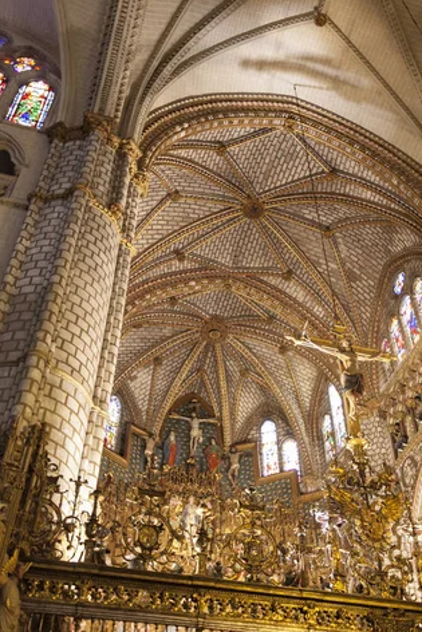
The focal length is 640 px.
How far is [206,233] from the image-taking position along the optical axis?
1821cm

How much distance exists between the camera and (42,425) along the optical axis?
621cm

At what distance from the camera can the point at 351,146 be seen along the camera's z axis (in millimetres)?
14992

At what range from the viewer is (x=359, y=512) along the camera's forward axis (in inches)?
280

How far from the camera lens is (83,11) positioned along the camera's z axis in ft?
40.1

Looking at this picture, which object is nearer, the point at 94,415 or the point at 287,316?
the point at 94,415

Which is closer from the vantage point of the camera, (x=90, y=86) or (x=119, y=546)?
(x=119, y=546)

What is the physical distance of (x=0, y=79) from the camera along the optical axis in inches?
523

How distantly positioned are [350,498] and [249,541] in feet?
5.90

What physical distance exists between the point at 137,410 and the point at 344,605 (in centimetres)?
1589

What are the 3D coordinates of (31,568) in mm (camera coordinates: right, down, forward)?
(-1477, 2077, 5215)

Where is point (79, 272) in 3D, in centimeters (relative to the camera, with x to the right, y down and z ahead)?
(-169, -56, 837)

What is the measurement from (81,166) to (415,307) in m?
9.43

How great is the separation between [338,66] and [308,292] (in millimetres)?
6401

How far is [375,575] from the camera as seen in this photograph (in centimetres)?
639

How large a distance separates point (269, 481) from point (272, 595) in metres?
14.0

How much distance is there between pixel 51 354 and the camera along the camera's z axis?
726 centimetres

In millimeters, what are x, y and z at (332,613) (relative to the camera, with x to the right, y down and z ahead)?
(1144, 2798, 5850)

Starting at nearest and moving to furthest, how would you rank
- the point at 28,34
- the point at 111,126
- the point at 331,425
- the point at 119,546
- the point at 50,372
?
1. the point at 119,546
2. the point at 50,372
3. the point at 111,126
4. the point at 28,34
5. the point at 331,425

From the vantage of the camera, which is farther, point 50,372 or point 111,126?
point 111,126

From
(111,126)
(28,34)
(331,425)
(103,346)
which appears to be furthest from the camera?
(331,425)

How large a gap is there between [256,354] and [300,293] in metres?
3.36

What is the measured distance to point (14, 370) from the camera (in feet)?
23.3
